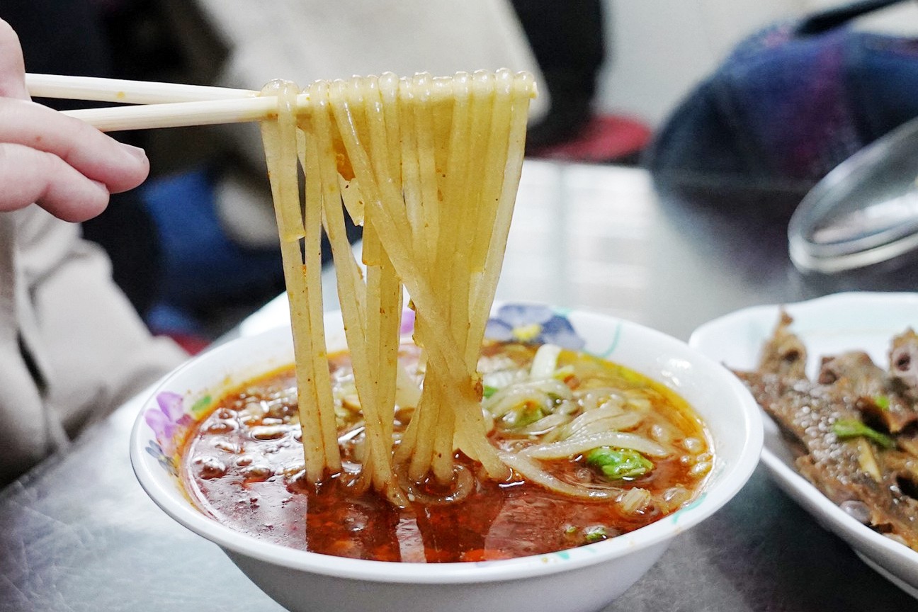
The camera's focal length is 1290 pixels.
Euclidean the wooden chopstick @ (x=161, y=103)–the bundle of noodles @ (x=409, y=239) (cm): 7.9
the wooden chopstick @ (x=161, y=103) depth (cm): 35.8
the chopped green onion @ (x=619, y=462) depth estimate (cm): 37.9
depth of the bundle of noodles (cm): 37.1
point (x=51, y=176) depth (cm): 34.4
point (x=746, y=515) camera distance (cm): 42.8
